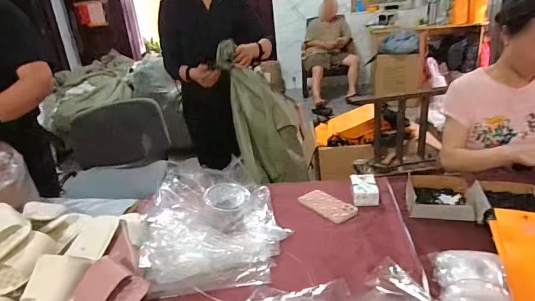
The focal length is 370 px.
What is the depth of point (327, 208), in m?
0.994
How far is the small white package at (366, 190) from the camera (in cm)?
102.4
